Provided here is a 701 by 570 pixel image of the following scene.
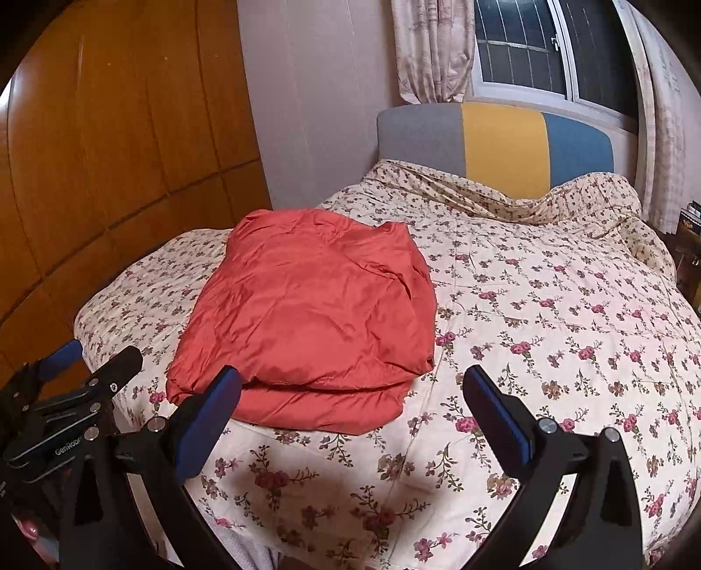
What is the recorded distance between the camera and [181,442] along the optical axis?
0.192ft

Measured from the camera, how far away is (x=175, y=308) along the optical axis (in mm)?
442

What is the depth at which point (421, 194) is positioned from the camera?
3.397 feet

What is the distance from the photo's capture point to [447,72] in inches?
33.10

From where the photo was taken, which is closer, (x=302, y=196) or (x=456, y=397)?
(x=456, y=397)

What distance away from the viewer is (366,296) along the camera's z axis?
249 mm

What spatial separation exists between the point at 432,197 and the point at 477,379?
1057 millimetres

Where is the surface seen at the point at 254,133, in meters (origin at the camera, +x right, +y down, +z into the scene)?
(-0.654, -1.105, 1.538)

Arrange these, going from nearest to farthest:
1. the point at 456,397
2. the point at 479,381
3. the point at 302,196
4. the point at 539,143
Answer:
the point at 479,381, the point at 456,397, the point at 539,143, the point at 302,196

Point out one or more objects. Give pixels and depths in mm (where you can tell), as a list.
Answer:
- bed (548,329): 285 mm
- crumpled floral quilt (592,197)

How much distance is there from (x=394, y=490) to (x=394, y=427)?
0.201 feet

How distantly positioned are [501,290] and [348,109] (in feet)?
4.56

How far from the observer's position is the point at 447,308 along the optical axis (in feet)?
1.15

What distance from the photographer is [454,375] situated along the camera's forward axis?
0.26 meters

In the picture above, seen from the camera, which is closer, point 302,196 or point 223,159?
point 223,159

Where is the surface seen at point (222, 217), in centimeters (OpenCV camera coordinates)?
(-76.7, -46.4, 145.6)

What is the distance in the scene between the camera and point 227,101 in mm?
1241

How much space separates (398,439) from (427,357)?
0.256 feet
